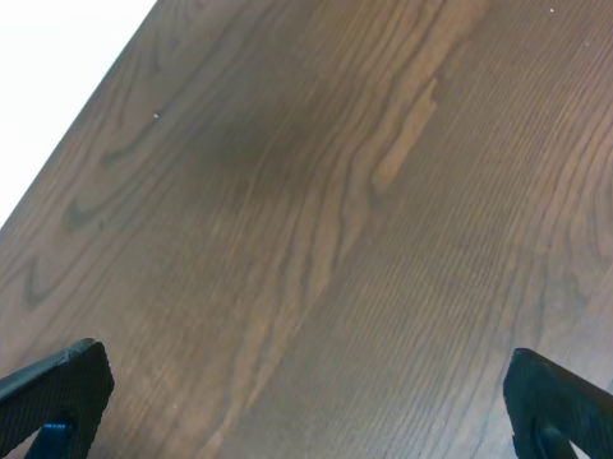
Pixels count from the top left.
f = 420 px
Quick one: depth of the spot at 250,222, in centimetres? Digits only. 39.8
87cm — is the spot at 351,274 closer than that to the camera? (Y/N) Y
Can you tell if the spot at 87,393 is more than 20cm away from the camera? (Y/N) N
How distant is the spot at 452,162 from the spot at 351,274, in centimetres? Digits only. 13.3
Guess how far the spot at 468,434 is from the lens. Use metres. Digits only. 0.317
